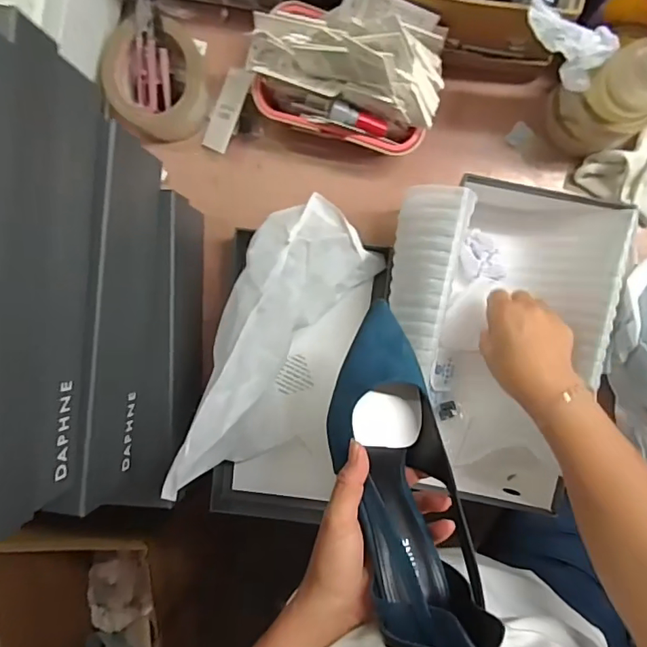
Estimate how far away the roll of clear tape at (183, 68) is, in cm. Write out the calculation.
Endpoints: (164, 17), (164, 143)
Real size ≈ 12.7 cm
Size in pixels = 143 − 17 = 126 px
Focal length ≈ 520 px
Distance = focal length × real size / size in pixels = 520 × 12.7 / 126 = 52.4 cm
